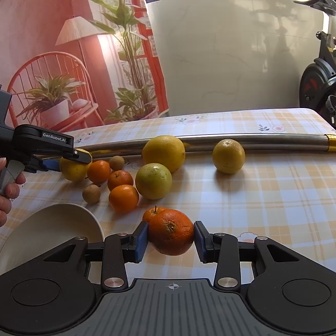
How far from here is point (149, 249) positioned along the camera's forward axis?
199mm

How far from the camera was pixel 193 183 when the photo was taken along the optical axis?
266 mm

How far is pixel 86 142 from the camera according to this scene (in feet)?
1.49

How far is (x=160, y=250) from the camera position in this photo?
12.3 cm

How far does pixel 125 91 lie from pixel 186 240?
102.8cm

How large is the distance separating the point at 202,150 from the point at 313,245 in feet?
0.71

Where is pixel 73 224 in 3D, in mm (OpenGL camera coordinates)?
(-131, -75, -236)

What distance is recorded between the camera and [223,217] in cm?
21.1

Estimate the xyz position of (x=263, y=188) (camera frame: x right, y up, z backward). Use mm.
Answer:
(125, -26, -230)

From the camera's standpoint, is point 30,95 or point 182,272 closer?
point 182,272

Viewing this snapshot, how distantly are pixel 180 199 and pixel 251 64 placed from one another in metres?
1.28

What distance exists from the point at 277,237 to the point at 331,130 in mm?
311

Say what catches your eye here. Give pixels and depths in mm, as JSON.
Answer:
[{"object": "dark orange round fruit", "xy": [171, 231], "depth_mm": 121}, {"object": "cream round bowl", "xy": [48, 232], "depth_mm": 235}, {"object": "long shiny steel tube", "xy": [257, 142], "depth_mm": 279}]

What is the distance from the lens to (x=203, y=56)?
1.15 m

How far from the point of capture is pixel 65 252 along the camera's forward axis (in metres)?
0.07

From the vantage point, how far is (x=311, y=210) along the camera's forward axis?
18.4 cm

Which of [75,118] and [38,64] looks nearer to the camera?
[38,64]

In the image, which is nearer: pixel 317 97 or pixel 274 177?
pixel 274 177
